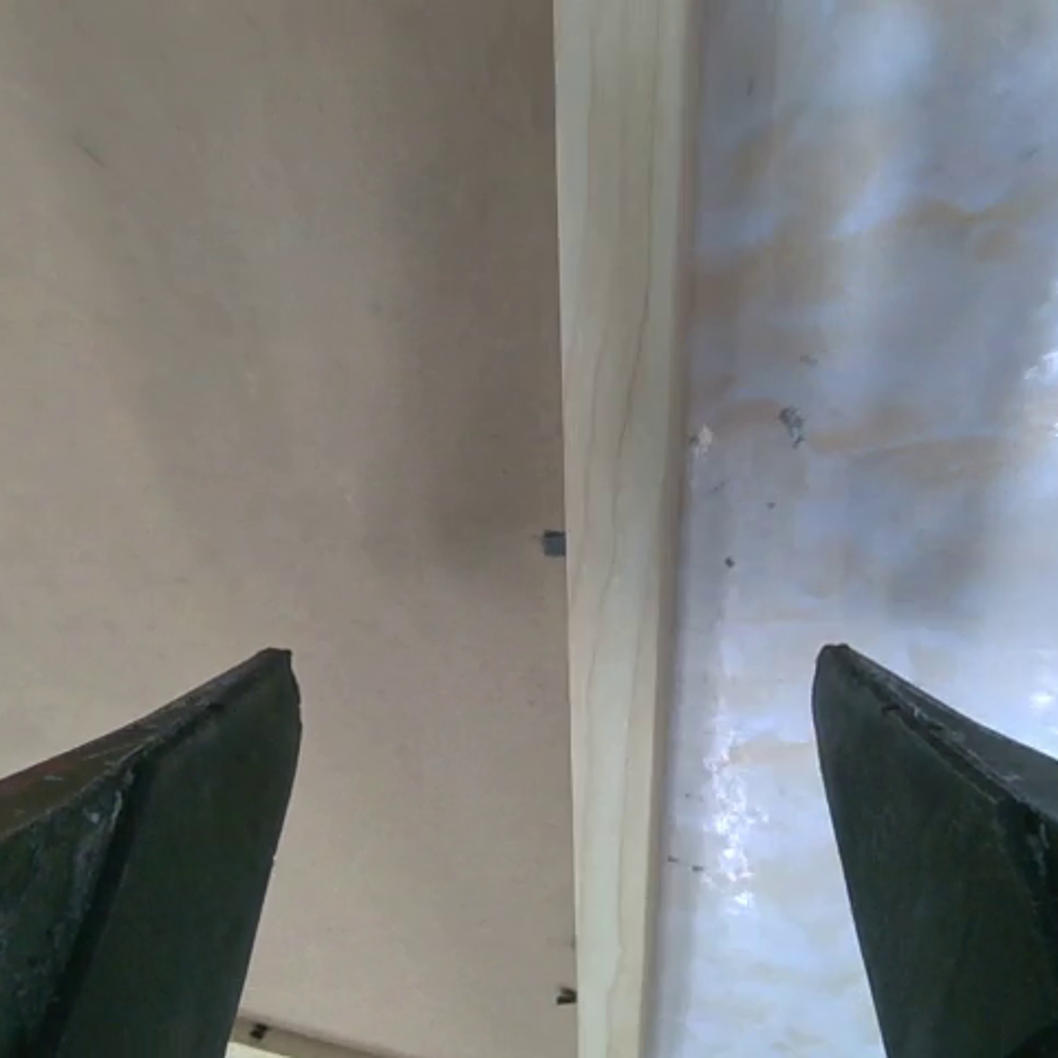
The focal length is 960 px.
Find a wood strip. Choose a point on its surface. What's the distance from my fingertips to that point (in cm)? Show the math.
Where the fingertips would meet: pixel (555, 667), depth ≈ 14.9 cm
Wood strip: pixel (622, 596), depth ≈ 16.4 cm
Ahead = object depth - fingertip depth = 16.4 - 14.9 = 1.5 cm
Right of the fingertips ≈ 1.1 cm
Down from the fingertips ≈ -1.0 cm
Straight-line distance = √(ahead² + right² + down²) = √(1.5² + 1.1² + (-1.0)²) = 2.1 cm
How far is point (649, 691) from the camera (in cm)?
17.6
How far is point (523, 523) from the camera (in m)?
0.167
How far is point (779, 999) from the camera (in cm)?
22.5
